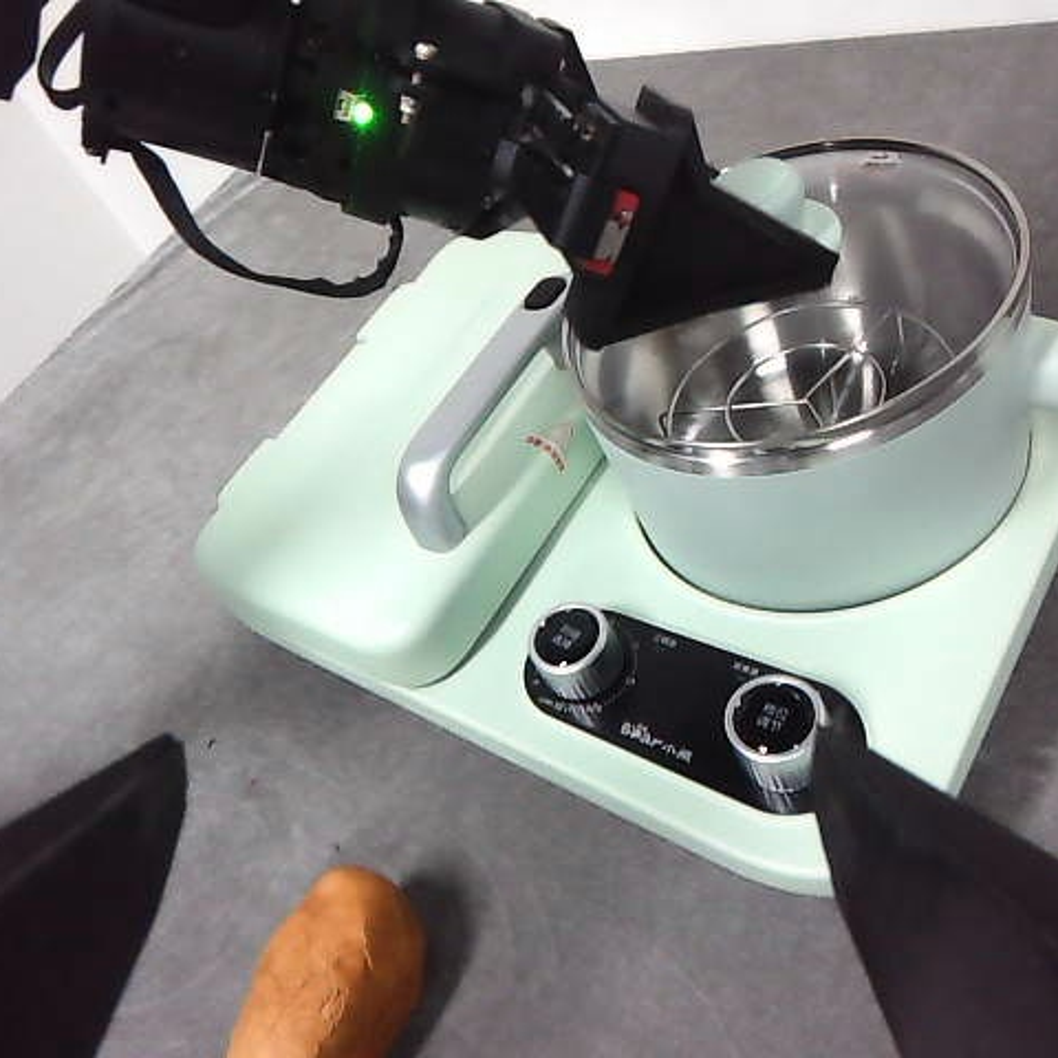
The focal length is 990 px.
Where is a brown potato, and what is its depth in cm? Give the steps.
Pixel: (331, 970)
Edges: (265, 950), (415, 1008)
Size in pixels = √((415 − 265)² + (1008 − 950)²) = 161 px
Physical size ≈ 6.1 cm
Depth = focal length × physical size / size in pixels = 990 × 6.1 / 161 = 37.5 cm
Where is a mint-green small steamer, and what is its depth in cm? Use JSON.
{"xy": [834, 497], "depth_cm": 31.5}
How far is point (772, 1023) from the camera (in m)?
0.34
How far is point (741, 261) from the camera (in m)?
0.31
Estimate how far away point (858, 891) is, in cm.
10.8
